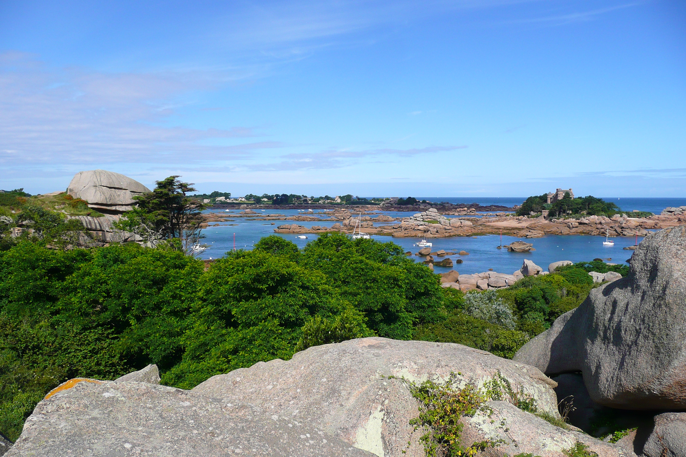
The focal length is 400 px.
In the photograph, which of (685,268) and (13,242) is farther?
(13,242)

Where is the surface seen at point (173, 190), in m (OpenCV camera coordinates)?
(-18.33, -4.09, 43.50)

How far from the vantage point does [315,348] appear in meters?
11.7

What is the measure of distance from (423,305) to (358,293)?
423 centimetres

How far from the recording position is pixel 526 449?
7.39 m

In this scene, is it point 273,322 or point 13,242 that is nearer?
point 273,322

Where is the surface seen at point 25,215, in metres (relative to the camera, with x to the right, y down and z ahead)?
(-31.02, -1.30, 39.31)

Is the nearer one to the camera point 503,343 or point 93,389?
point 93,389

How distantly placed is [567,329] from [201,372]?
13250 millimetres

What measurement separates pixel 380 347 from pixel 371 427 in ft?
11.1

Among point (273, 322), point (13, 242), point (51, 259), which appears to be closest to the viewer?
point (273, 322)

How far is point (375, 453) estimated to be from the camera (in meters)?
7.34

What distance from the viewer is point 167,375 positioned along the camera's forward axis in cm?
1789

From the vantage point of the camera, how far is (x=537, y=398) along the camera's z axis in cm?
966

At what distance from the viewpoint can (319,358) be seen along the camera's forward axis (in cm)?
1053

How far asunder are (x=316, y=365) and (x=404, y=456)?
10.6 feet

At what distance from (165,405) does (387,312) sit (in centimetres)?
1673

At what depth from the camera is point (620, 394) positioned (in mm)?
8492

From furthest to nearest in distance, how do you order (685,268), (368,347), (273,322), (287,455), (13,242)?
(13,242), (273,322), (368,347), (685,268), (287,455)

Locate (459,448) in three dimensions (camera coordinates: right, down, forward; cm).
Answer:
(221, 418, 766)

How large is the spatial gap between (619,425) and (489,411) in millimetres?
3961

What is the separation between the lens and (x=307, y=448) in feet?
19.5

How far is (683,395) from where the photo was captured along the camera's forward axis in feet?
25.1
